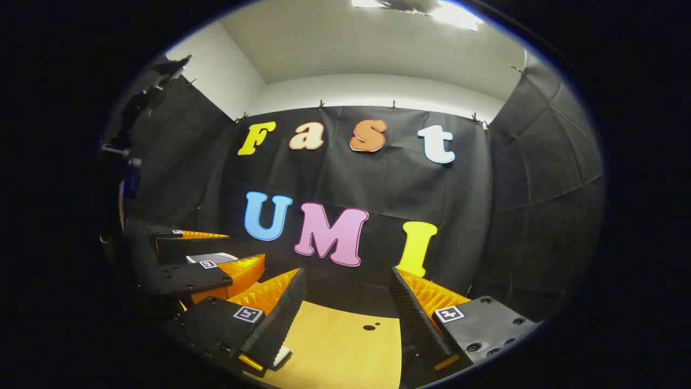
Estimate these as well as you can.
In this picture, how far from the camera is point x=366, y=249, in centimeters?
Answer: 83.5
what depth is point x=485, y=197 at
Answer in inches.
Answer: 29.4
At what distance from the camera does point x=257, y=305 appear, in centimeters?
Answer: 6.8
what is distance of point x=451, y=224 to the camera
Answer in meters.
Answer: 0.771
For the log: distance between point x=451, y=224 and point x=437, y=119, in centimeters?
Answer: 78.7
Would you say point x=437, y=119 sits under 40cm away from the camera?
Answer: no
